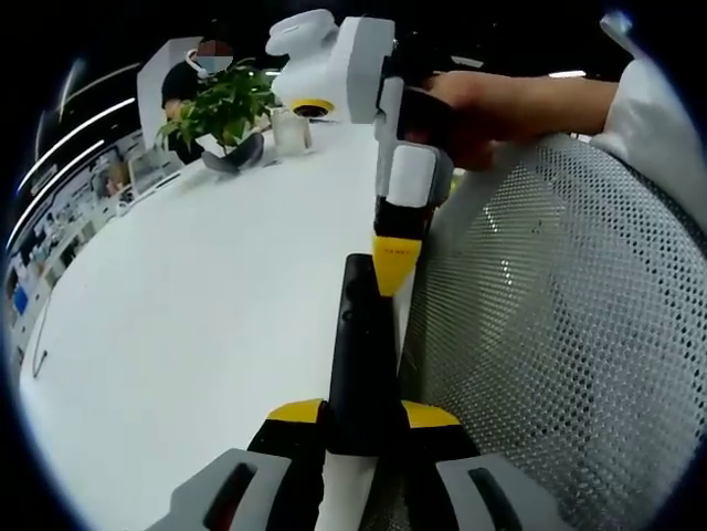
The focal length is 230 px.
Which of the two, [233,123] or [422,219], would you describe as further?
[233,123]

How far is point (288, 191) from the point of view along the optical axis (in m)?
0.354

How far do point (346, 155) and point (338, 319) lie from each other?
502 millimetres

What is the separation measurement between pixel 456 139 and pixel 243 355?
0.672 feet

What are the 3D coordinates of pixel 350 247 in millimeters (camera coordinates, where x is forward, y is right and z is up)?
(238, -15, 36)

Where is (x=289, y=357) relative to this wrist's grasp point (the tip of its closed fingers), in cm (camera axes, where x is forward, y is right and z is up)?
(2.6, -5.0, -0.2)

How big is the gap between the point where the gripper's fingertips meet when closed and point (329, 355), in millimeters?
36

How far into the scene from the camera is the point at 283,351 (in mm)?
154

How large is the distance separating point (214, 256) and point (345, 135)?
2.422 feet

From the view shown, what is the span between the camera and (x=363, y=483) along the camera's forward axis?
9.2 cm

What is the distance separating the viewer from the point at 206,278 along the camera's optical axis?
0.684 feet

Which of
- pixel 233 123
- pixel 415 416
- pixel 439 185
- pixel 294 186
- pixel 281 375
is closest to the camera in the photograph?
pixel 415 416

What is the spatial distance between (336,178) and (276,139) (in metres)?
0.280

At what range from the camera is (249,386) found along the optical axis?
0.436 ft

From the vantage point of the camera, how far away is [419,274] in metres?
0.211

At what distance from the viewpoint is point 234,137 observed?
0.465 meters

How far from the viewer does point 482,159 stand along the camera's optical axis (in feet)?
0.436

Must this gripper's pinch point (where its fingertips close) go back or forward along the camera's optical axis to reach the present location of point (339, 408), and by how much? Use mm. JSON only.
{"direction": "back", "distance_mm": 25}

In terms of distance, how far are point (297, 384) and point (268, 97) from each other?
67.3 centimetres

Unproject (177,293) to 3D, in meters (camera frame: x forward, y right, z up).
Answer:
(0.192, -0.203, -0.012)

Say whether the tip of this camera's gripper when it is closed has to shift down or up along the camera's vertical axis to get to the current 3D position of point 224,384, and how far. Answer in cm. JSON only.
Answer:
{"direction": "down", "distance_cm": 2.1}

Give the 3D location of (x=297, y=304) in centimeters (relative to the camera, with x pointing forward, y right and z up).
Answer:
(18.5, -5.5, -1.8)

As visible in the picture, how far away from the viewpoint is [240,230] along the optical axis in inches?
10.72

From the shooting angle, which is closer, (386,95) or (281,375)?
(386,95)

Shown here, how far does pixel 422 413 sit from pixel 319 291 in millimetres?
134

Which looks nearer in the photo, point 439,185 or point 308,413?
point 308,413

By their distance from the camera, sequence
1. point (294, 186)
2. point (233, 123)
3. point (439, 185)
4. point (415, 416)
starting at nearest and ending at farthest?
point (415, 416) < point (439, 185) < point (294, 186) < point (233, 123)
